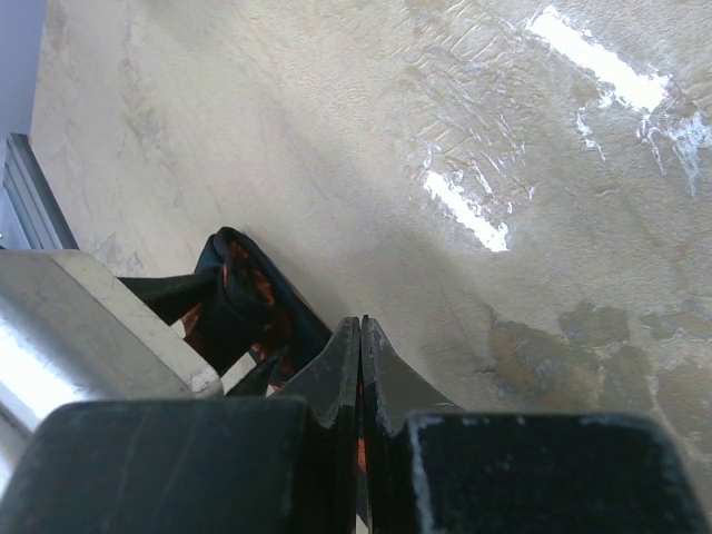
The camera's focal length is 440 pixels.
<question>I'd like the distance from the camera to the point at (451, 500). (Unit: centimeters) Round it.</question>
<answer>3 centimeters</answer>
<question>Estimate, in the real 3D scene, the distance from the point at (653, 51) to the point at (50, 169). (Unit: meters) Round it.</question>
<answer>0.52 meters</answer>
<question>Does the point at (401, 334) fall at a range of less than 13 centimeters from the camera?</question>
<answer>no</answer>
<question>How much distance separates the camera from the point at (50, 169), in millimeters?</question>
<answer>443 millimeters</answer>
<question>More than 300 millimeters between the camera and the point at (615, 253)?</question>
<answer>no</answer>
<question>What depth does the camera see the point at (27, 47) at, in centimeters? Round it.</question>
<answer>44 centimeters</answer>
